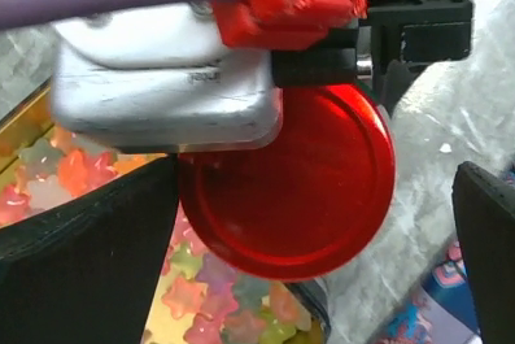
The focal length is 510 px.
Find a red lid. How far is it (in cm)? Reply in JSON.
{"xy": [287, 209], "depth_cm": 14.1}
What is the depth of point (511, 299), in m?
0.099
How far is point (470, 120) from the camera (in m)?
0.276
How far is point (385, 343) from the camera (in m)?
0.261
